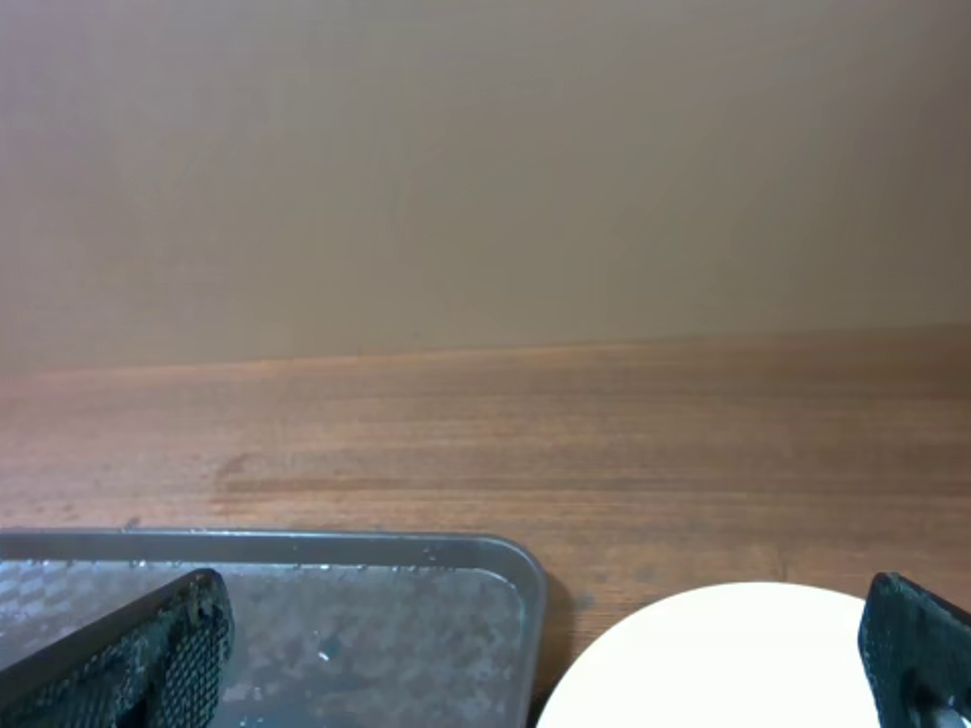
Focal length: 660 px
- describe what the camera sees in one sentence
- A wet dark grey tray and a round white plate sit on a brown wooden surface in front of a plain wall, with the gripper's two black textured fingers at the bottom edges.
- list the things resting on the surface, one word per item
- tray, plate
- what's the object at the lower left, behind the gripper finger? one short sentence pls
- It's a dark grey tray with water drops on it.
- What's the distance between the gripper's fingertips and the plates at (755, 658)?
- 226 millimeters
